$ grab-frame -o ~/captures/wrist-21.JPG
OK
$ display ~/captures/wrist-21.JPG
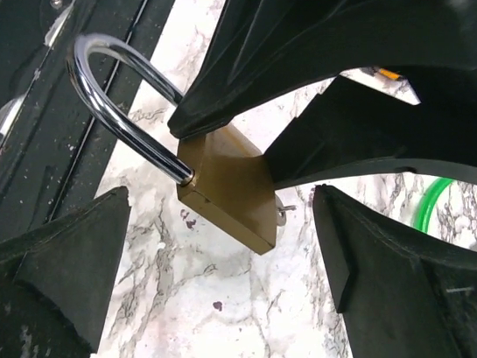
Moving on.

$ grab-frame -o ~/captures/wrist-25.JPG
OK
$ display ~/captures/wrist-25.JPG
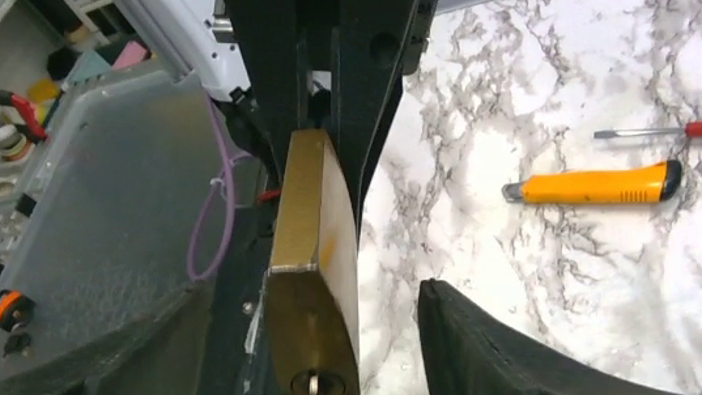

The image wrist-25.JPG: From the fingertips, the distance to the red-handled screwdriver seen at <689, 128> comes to 436 millimetres.
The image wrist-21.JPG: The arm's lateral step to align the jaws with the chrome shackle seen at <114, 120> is 34 millimetres to the left.
